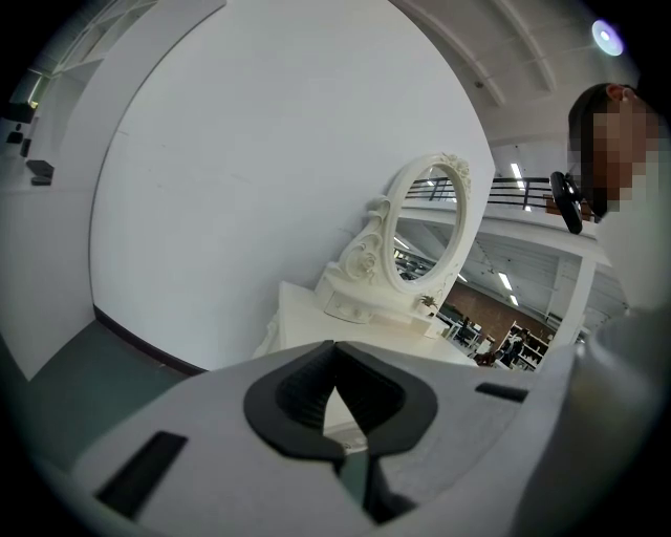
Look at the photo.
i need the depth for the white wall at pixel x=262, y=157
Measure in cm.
41.4 centimetres

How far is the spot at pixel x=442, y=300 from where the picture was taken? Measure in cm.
82.5 centimetres

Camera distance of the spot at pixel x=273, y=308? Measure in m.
0.571 metres

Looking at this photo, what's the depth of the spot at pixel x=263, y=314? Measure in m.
0.565 metres

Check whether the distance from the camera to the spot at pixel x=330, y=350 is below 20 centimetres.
Yes

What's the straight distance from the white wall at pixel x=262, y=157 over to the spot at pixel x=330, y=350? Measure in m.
0.551 metres

